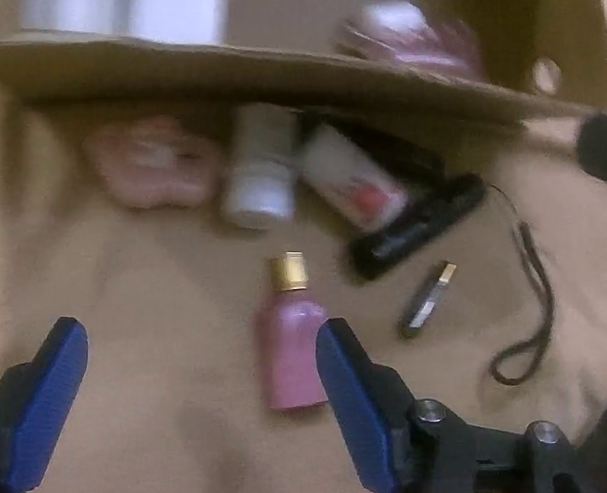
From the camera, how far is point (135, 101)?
6.4 in, roughly.
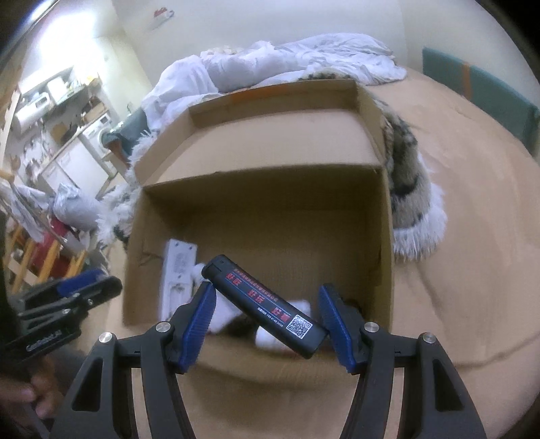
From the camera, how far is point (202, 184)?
8.5 in, roughly.
